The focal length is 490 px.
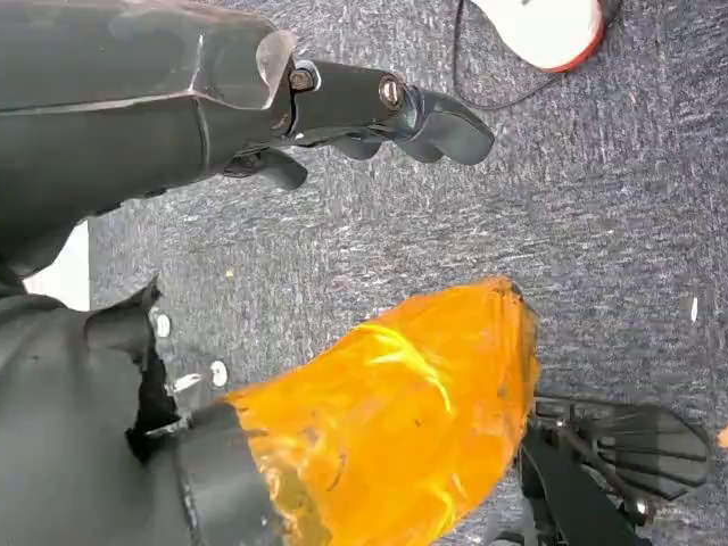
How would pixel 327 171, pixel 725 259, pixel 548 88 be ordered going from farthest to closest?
pixel 327 171
pixel 548 88
pixel 725 259

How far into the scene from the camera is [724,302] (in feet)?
1.514

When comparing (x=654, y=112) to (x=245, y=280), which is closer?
(x=654, y=112)

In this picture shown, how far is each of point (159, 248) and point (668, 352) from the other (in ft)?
3.046

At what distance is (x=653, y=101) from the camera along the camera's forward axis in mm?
498

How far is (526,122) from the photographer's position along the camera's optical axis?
0.578 metres

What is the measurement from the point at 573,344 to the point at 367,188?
1.149 ft

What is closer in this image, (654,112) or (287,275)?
(654,112)

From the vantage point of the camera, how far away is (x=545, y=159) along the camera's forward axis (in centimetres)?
56.4

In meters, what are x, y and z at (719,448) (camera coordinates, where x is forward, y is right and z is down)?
(0.463, 0.345, 0.171)

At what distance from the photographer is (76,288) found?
1219mm

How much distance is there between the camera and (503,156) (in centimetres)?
59.4

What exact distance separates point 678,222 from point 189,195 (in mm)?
828

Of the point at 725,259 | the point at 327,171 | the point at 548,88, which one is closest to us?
the point at 725,259

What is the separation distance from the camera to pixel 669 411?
0.482 metres

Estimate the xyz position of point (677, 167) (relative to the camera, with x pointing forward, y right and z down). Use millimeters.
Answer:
(486, 317, -106)

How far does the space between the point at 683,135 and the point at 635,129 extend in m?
0.045

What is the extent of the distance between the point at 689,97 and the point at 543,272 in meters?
0.227

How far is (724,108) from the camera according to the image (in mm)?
462

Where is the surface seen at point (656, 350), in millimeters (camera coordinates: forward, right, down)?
(495, 302, 80)

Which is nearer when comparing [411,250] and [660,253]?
[660,253]

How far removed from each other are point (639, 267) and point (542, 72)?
251 mm

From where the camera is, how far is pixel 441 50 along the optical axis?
0.641m
